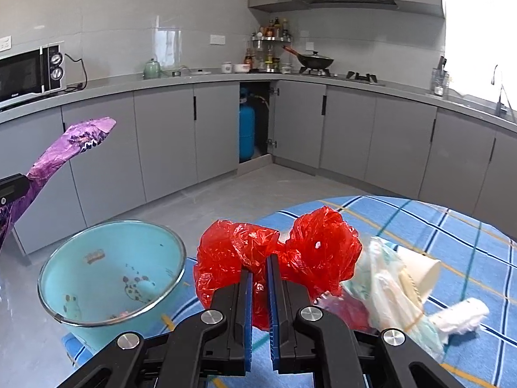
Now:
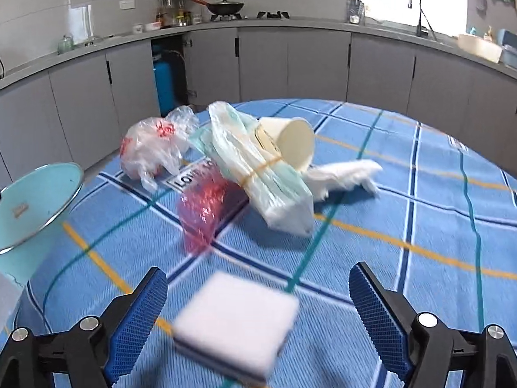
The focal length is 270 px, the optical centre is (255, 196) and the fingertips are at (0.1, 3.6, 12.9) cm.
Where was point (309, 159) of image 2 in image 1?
[429, 293]
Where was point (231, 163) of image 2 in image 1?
[385, 317]
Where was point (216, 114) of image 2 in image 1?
[374, 257]
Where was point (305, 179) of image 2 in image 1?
[438, 334]
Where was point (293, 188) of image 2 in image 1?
[430, 346]
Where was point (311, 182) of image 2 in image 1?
[440, 334]
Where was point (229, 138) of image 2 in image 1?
[385, 289]
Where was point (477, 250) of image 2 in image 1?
out of view
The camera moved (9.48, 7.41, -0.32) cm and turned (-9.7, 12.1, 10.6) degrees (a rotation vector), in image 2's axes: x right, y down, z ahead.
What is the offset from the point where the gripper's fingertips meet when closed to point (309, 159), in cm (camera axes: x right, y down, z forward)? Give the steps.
In image 1: (429, 293)
Lens distortion: too large to triangulate
Estimated depth ≈ 30.7 cm
Right of the camera ≈ 6.3 cm
Down from the camera ≈ -4.3 cm
Offset = (right, down, depth) − fingertips = (6.3, -4.3, 30.7) − (0.1, 3.6, 12.9) = (6.2, -7.9, 17.8) cm
If I closed now, would that point be between the fingertips? no
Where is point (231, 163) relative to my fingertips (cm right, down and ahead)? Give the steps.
In image 1: (385, 317)
Lens distortion: too large to triangulate
Estimated depth ≈ 21.8 cm
Right of the camera = (x − centre x) × depth / focal length = (231 − 255) × 21.8 / 270 = -1.9 cm
Down from the camera = (y − centre y) × depth / focal length = (163 − 196) × 21.8 / 270 = -2.7 cm
Offset = (right, down, depth) − fingertips = (-1.9, -2.7, 21.8) − (0.1, 3.6, 12.9) = (-2.0, -6.3, 8.9) cm
If I closed now, would that point be between the fingertips? no
